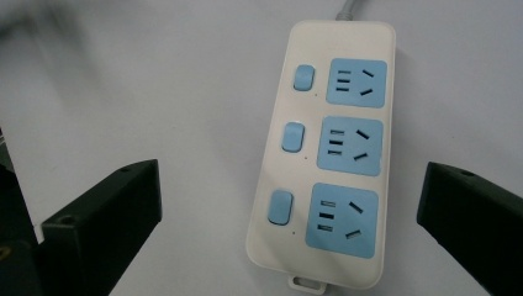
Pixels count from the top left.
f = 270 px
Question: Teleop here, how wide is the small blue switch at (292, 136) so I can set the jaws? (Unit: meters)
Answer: around 0.012 meters

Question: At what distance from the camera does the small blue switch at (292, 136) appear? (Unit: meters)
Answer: around 0.160 meters

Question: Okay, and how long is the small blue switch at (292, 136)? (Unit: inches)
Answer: around 0.7 inches

